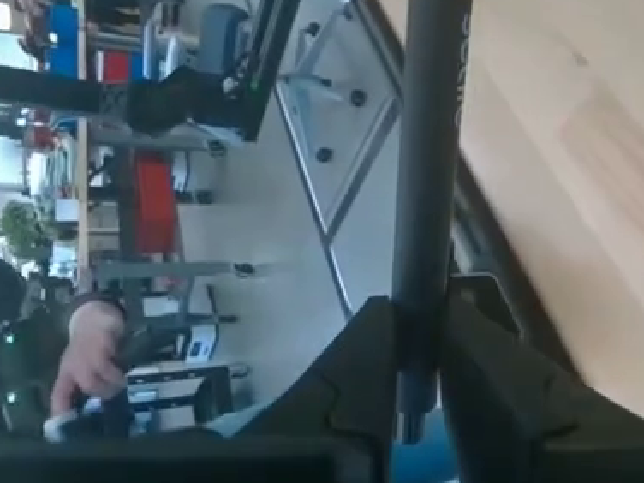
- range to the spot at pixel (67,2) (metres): 4.11
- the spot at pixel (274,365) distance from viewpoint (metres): 3.04
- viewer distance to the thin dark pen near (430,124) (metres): 0.09
